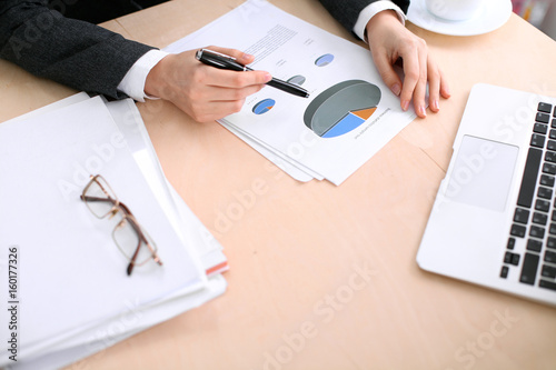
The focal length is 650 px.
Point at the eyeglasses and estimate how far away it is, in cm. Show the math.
Pixel: (123, 227)
Opposite edges: (89, 181), (159, 265)
Apparent size = sqrt((159 - 89)^2 + (265 - 181)^2) = 109 px
Actual size ≈ 12.0 cm
Depth = focal length * actual size / apparent size = 650 * 12.0 / 109 = 71.6 cm
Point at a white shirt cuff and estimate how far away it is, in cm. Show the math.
Pixel: (140, 75)
Opposite edges: (128, 96), (156, 50)
Apparent size = sqrt((156 - 128)^2 + (96 - 50)^2) = 54 px
Actual size ≈ 7.1 cm
Depth = focal length * actual size / apparent size = 650 * 7.1 / 54 = 85.5 cm
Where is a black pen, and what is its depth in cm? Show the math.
Pixel: (241, 68)
Opposite edges: (197, 51), (308, 95)
Apparent size = sqrt((308 - 197)^2 + (95 - 51)^2) = 119 px
Actual size ≈ 15.2 cm
Depth = focal length * actual size / apparent size = 650 * 15.2 / 119 = 83.0 cm
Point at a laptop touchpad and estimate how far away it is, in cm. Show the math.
Pixel: (483, 173)
Opposite edges: (469, 203), (496, 141)
Apparent size = sqrt((496 - 469)^2 + (203 - 141)^2) = 68 px
Actual size ≈ 8.0 cm
Depth = focal length * actual size / apparent size = 650 * 8.0 / 68 = 76.5 cm
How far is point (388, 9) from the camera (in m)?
0.95
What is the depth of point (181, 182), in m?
0.79
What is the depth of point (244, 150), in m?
0.82
